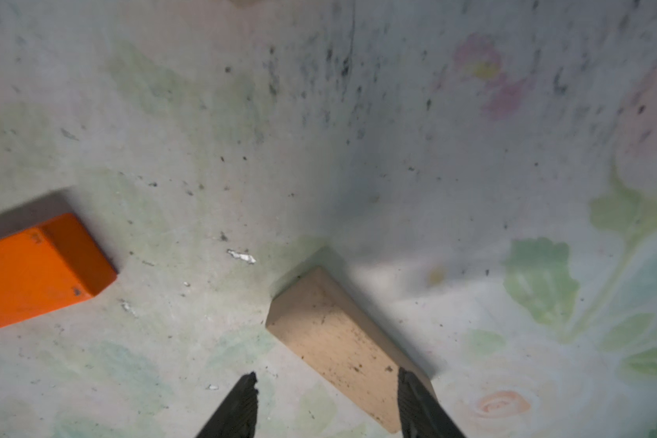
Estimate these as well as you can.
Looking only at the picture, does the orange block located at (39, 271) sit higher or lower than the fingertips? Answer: higher
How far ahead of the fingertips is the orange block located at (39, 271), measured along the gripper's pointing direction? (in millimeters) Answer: 16 millimeters
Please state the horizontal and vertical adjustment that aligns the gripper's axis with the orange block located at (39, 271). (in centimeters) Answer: left: 10.2 centimeters, then up: 3.4 centimeters
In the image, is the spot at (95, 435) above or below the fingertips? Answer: below
